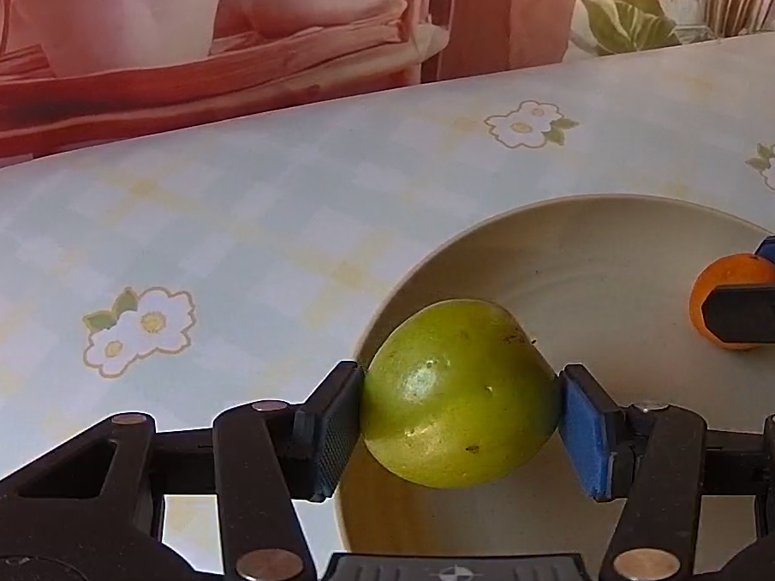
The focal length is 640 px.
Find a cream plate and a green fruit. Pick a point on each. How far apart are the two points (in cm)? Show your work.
Cream plate: pixel (596, 273), depth ≈ 22.8 cm
Green fruit: pixel (462, 397), depth ≈ 12.6 cm
Offset across the image ≈ 5.2 cm
Depth offset = 22.8 − 12.6 = 10.2 cm
Distance = √(offset across the image² + depth offset²) = √(5.2² + 10.2²) = 11.4 cm
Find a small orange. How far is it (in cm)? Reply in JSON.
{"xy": [743, 266], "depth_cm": 20.1}
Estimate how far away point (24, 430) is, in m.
0.173
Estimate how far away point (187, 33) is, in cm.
36.0
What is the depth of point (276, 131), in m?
0.298
